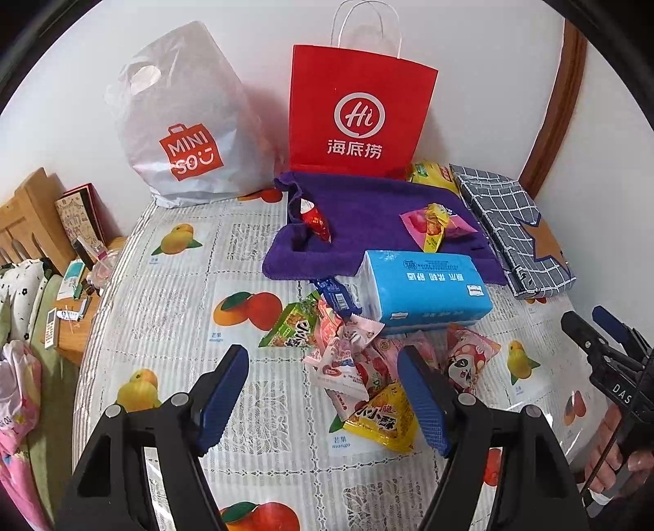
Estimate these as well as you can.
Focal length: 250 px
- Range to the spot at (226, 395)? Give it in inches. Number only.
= 3.3
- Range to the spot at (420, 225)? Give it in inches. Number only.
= 15.0
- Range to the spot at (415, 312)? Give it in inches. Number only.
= 9.5
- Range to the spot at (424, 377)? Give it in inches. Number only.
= 3.4
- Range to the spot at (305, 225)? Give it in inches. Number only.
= 13.2
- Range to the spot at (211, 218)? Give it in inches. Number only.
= 14.8
